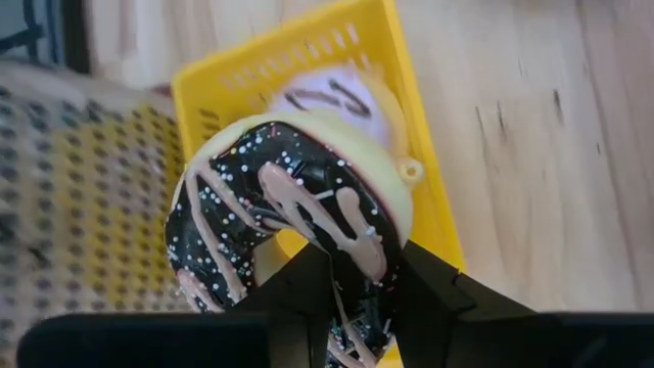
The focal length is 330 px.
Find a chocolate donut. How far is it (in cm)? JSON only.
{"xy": [291, 172], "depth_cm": 7.8}
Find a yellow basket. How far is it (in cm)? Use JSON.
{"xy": [226, 87], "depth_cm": 17.4}
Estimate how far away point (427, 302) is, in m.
0.067
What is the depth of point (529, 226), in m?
0.158
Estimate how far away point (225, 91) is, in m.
0.177
